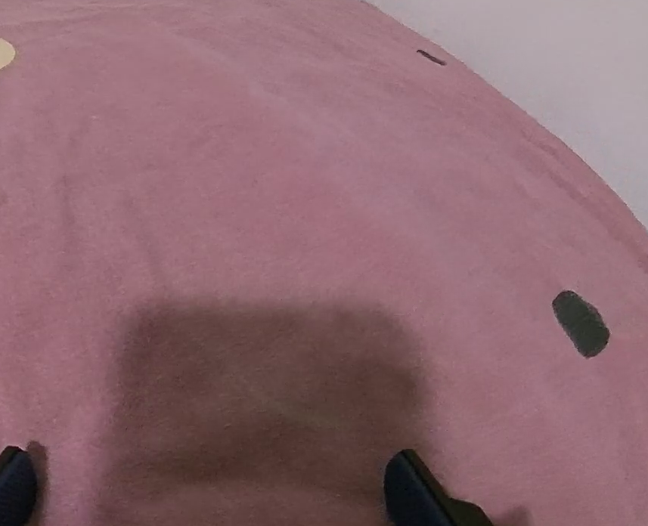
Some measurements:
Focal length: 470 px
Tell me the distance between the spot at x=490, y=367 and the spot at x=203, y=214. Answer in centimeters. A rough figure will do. 11 cm
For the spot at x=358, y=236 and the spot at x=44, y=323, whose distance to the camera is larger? the spot at x=358, y=236
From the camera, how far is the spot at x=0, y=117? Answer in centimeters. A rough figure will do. 16 cm
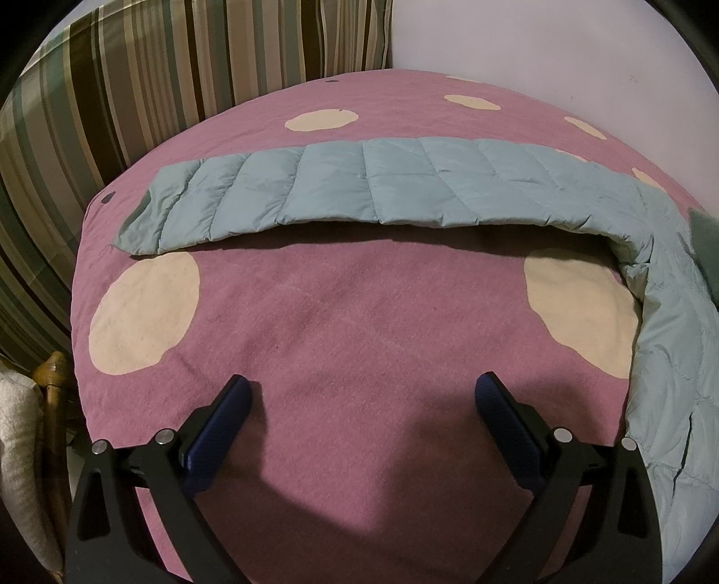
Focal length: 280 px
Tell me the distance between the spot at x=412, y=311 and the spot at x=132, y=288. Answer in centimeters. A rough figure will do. 18 cm
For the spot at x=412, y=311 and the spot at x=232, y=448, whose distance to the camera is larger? the spot at x=412, y=311
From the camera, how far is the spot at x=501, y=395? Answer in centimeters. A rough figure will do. 8 cm
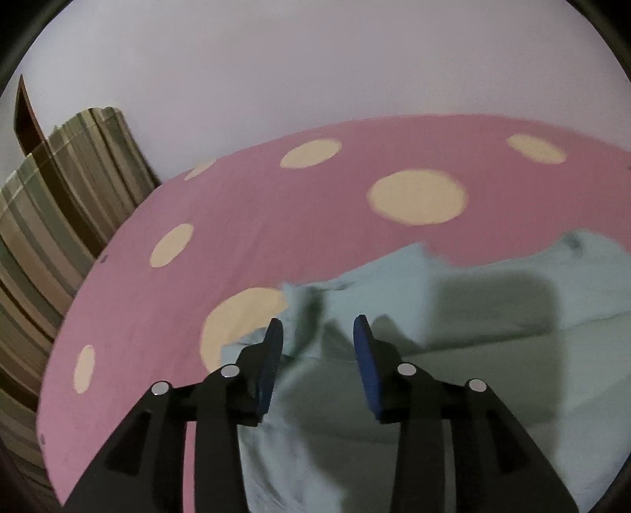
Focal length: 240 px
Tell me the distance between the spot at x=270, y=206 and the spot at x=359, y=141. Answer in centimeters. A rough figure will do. 18 cm
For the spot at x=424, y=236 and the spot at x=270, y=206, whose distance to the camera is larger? the spot at x=270, y=206
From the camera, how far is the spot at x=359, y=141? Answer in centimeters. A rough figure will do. 35 cm
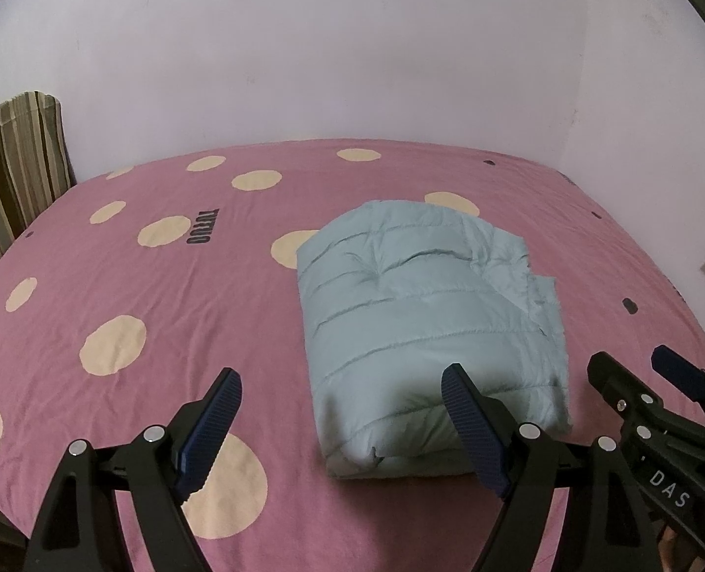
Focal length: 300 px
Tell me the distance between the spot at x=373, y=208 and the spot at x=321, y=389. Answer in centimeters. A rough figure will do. 19 cm
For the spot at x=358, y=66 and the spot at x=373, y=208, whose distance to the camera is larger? the spot at x=358, y=66
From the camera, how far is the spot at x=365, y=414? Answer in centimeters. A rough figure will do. 16 cm
